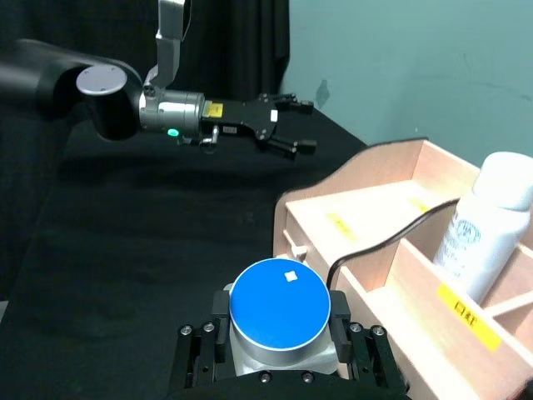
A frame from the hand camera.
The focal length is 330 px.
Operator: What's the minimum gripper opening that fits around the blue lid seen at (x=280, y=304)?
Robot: 4.4 centimeters, roughly.
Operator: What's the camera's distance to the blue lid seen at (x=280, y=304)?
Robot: Close to 14.5 centimeters.
